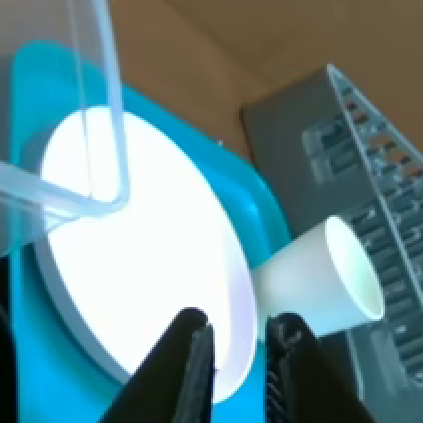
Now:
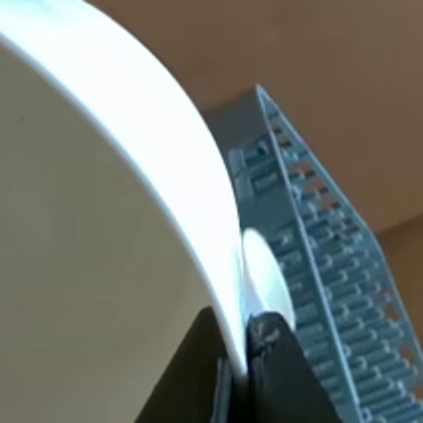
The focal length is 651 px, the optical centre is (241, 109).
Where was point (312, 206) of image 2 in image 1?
[396, 177]
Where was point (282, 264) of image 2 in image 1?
[367, 248]
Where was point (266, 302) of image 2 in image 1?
[351, 286]
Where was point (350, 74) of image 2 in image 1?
[422, 40]
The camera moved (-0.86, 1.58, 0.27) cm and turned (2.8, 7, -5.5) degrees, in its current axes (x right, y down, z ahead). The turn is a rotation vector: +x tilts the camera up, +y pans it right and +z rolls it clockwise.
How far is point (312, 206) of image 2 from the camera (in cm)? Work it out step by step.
Match in image 1: (396, 177)
Lens distortion: small
Without the rotation = (396, 177) rotated by (-2.8, -7, 5.5) degrees = (306, 218)
Shift in y = 218 − 206 = 12 px
Pixels from centre = 218 − 109 = 109 px
Depth = (focal length × move down − pixels from centre × move ahead) ÷ shift = (651 × 1.58 − 109 × 0.27) ÷ 12 = (1028.58 − 29.43) ÷ 12 = 999.15 ÷ 12 = 83.3 cm
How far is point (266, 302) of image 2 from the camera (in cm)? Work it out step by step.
Match in image 1: (351, 286)
Lens distortion: small
Without the rotation = (351, 286) rotated by (-2.8, -7, 5.5) degrees = (253, 324)
Shift in y = 324 − 302 = 22 px
Pixels from centre = 324 − 109 = 215 px
Depth = (focal length × move down − pixels from centre × move ahead) ÷ shift = (651 × 1.58 − 215 × 0.27) ÷ 22 = (1028.58 − 58.05) ÷ 22 = 970.53 ÷ 22 = 44.1 cm
